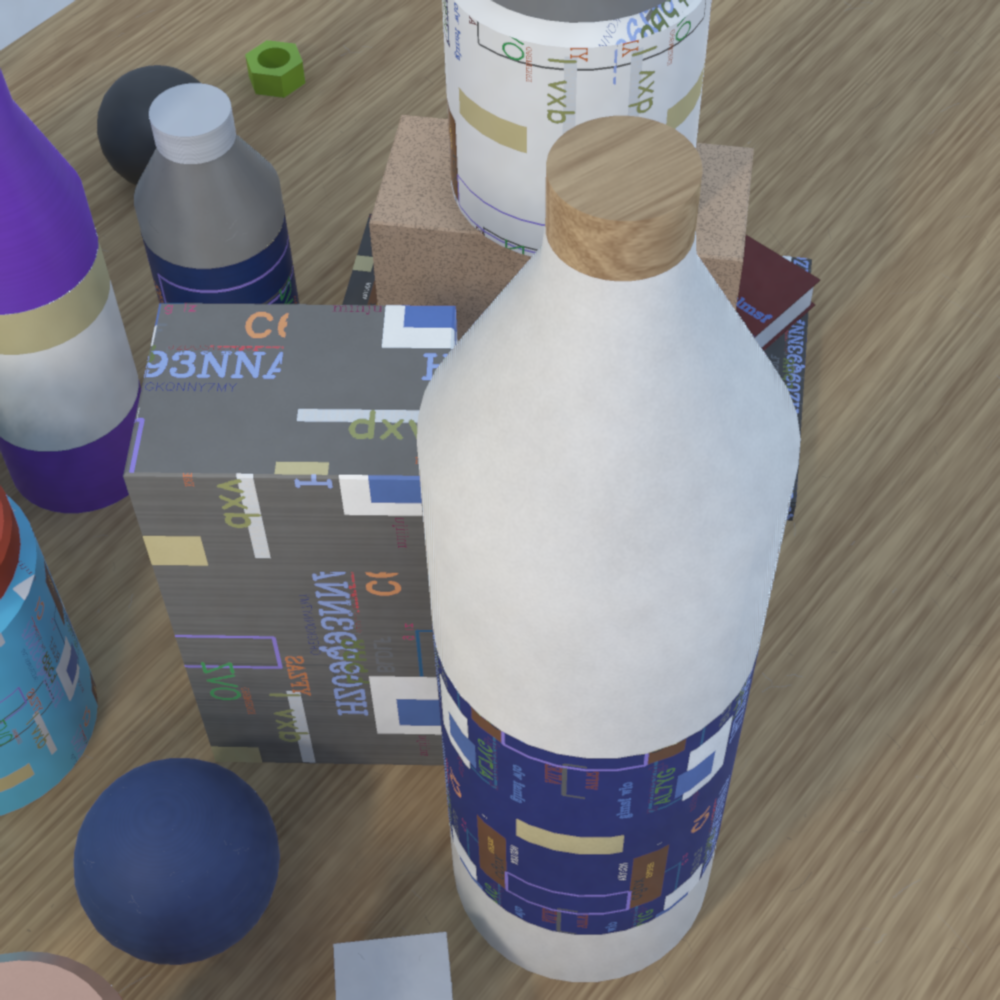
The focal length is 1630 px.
Prompt: Tell me the distance from the viewpoint to the nut @ <275, 68>.
Response: 79.7 cm

Prompt: When you look at this picture and think about how far things are from the camera, which would you say is nearer, the bottle @ <211, 207> or the box @ <294, 524>?
Response: The box

Prompt: What's the depth to the point at <337, 766>?
Response: 58.2 cm

Prompt: I need to know which is nearer the camera, the point at <734, 783> or the point at <616, 834>.
Response: The point at <616, 834>

